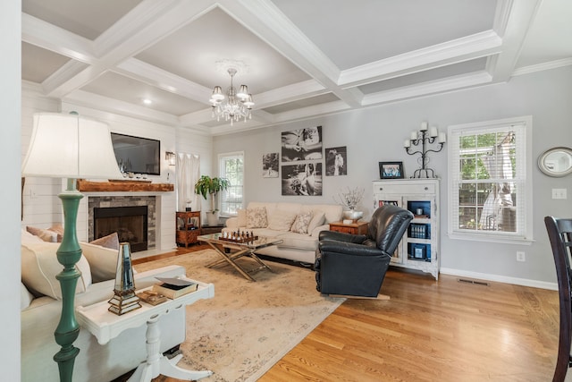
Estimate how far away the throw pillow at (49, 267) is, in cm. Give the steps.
Edge pixels: (21, 270), (90, 271)
Physical span ~ 35.6 cm
Span in pixels = sqrt((90 - 21)**2 + (271 - 270)**2) = 69 px
Focal length ~ 270 px
Depth = focal length * physical span / span in pixels = 270 * 35.6 / 69 = 139.3 cm
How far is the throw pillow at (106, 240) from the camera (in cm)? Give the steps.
Edge pixels: (90, 243), (117, 233)
Physical span ~ 24.2 cm
Span in pixels = sqrt((117 - 90)**2 + (243 - 233)**2) = 29 px
Depth = focal length * physical span / span in pixels = 270 * 24.2 / 29 = 225.3 cm
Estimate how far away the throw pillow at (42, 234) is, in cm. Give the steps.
Edge pixels: (25, 230), (58, 235)
Physical span ~ 28.7 cm
Span in pixels = sqrt((58 - 25)**2 + (235 - 230)**2) = 33 px
Depth = focal length * physical span / span in pixels = 270 * 28.7 / 33 = 234.8 cm
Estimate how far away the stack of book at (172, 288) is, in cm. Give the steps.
Edge pixels: (152, 288), (197, 288)
Physical span ~ 27.0 cm
Span in pixels = 197 - 152 = 45 px
Depth = focal length * physical span / span in pixels = 270 * 27.0 / 45 = 162.0 cm
